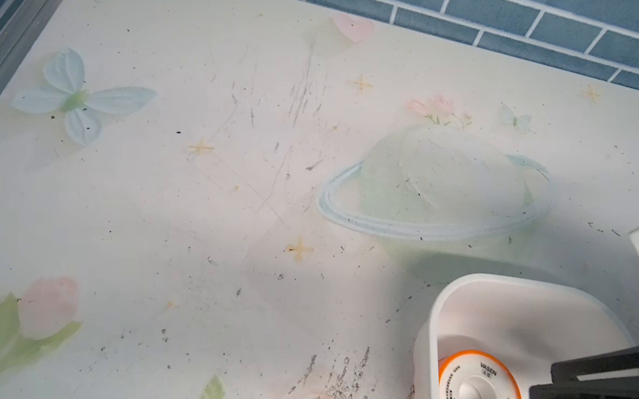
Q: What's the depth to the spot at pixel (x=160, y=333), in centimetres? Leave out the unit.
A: 27.9
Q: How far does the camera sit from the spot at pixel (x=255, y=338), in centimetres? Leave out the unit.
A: 28.3
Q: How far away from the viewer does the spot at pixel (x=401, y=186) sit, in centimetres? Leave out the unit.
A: 37.9
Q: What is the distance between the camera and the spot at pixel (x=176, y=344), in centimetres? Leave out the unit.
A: 27.6
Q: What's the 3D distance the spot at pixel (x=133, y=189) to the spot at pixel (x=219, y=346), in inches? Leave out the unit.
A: 6.3
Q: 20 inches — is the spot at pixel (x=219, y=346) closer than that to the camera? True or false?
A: True
